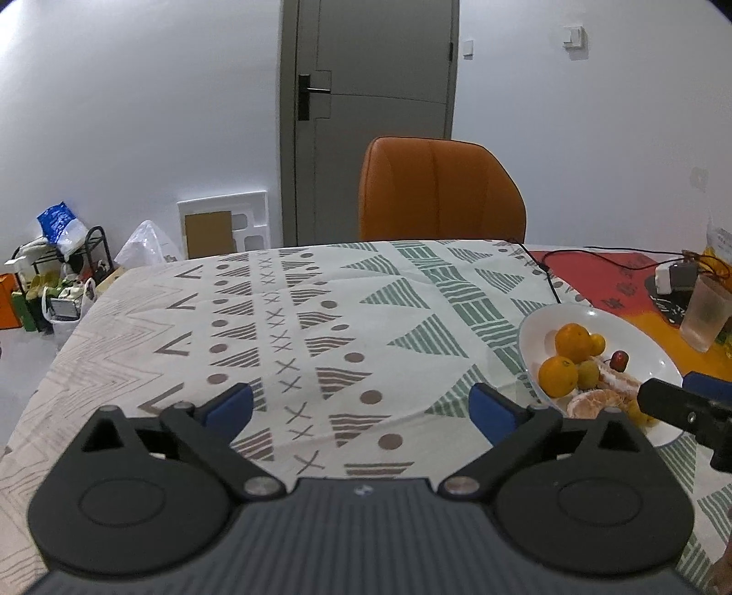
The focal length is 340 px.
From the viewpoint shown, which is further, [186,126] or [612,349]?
[186,126]

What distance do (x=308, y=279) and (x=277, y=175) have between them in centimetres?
130.3

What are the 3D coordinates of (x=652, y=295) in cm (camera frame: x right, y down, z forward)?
(55.3, -1.8, 47.5)

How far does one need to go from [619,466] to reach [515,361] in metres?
0.281

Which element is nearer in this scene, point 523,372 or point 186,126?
point 523,372

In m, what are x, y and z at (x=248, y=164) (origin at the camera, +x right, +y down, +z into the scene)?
(-0.551, -0.677, 1.470)

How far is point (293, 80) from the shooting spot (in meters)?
1.306

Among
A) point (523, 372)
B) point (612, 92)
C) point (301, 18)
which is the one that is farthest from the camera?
point (301, 18)

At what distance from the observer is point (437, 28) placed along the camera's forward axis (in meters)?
1.284

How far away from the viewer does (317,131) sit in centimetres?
146.9

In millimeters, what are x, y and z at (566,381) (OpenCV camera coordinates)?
(175, 66, 251)

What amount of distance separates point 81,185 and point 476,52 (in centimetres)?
208.5

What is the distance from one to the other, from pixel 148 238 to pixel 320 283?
1.326 m

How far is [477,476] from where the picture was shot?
2.44 inches

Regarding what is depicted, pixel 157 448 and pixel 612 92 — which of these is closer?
pixel 157 448

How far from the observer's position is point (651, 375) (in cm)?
26.7

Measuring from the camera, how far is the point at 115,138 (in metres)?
1.186

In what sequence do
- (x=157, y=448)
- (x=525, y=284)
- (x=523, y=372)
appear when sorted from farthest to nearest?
1. (x=525, y=284)
2. (x=523, y=372)
3. (x=157, y=448)

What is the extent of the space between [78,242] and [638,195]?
2.244 m

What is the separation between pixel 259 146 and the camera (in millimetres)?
1442

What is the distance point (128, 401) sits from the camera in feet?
0.787

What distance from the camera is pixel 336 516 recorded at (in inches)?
2.01

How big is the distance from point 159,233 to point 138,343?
1345mm
